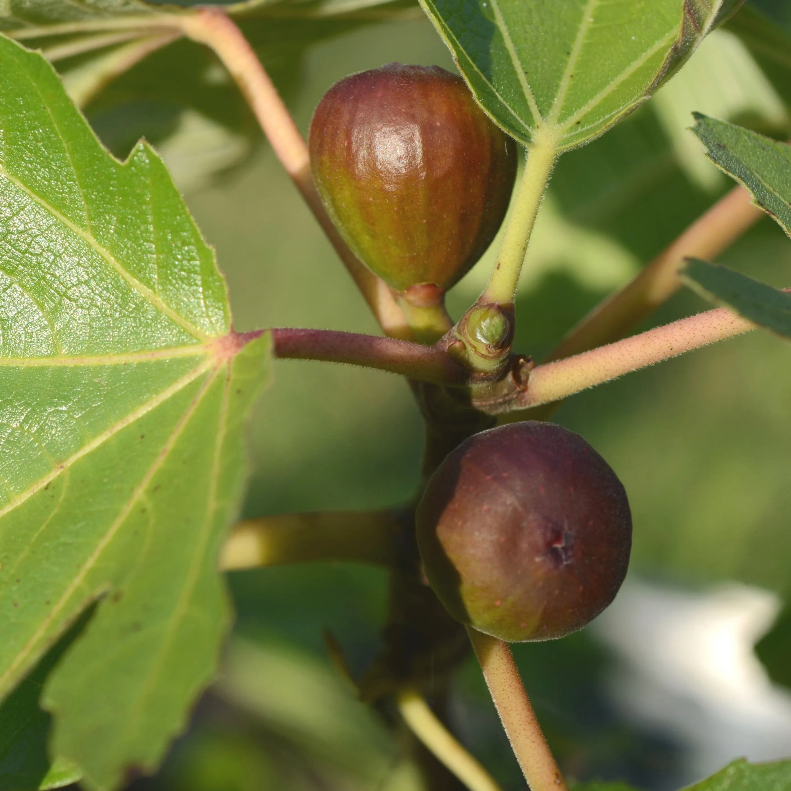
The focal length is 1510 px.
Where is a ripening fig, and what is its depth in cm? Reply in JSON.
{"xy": [411, 172], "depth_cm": 26.8}
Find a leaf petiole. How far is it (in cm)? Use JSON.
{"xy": [369, 353], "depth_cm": 25.1}
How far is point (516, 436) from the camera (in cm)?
25.3
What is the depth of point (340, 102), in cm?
27.5
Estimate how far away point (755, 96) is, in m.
0.392
